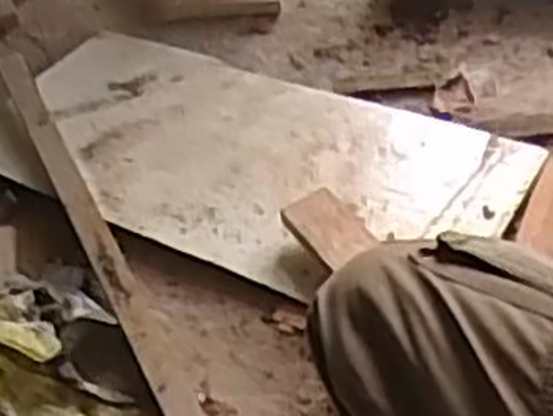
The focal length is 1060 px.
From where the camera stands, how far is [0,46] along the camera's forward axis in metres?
1.265

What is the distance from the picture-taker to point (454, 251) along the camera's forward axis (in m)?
0.562

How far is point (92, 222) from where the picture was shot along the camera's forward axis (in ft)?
3.310

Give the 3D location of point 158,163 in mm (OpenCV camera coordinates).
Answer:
(-119, -45, 1074)

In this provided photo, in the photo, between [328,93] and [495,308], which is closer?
[495,308]

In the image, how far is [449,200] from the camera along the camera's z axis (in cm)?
99.5

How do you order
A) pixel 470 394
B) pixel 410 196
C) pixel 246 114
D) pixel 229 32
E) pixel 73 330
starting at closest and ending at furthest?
pixel 470 394 < pixel 73 330 < pixel 410 196 < pixel 246 114 < pixel 229 32

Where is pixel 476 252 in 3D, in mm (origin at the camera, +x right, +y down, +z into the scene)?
(106, 24, 559)

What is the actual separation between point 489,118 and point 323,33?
0.255 meters

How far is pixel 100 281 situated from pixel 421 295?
0.477 meters

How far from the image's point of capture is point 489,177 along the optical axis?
100.6 centimetres

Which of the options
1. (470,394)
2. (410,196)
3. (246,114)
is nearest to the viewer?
(470,394)

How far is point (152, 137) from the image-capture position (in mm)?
1116

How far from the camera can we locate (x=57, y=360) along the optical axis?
88.7cm

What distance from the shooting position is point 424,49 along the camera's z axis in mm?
1193

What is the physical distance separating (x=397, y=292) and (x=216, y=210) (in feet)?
1.553

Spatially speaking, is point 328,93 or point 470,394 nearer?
point 470,394

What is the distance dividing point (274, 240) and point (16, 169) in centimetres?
29.5

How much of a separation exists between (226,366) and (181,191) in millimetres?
206

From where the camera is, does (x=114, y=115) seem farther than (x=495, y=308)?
Yes

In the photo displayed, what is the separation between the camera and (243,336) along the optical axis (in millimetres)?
934

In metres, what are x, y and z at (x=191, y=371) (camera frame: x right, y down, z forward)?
(-0.072, 0.138, 0.898)

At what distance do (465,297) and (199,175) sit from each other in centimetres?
54.4
